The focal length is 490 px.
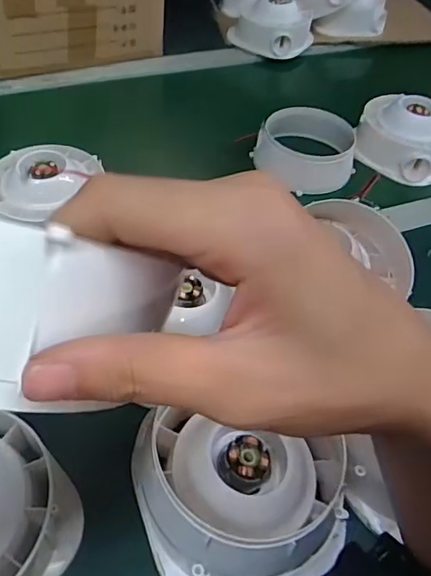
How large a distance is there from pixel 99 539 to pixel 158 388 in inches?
10.76

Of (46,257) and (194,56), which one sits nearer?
(46,257)

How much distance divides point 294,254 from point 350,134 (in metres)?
0.549

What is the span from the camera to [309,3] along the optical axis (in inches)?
33.17

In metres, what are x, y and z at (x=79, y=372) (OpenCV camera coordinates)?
(-0.036, 0.022, 0.127)

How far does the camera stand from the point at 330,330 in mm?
139

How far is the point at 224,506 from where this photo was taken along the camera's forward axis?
31.3 centimetres

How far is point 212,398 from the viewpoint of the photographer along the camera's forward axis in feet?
0.440

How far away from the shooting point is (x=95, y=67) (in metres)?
0.748

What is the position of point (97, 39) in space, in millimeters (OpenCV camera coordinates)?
(-182, -384, 720)

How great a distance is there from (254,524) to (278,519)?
0.015 meters

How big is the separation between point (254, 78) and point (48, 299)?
75.9cm

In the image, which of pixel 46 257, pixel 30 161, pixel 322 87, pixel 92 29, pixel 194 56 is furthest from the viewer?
pixel 322 87

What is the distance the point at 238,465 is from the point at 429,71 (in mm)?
859

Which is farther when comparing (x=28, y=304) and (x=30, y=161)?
(x=30, y=161)

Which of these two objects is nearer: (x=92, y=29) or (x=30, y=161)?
(x=30, y=161)

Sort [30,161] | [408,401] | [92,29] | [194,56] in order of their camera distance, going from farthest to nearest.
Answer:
1. [194,56]
2. [92,29]
3. [30,161]
4. [408,401]

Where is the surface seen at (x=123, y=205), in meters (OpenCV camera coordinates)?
(-0.024, -0.021, 0.123)

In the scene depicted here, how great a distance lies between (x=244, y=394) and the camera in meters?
0.135

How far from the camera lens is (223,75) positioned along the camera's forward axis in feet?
2.552

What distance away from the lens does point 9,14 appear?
24.91 inches

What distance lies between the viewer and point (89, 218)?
0.124 metres

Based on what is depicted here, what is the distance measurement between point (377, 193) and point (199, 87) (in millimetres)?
328
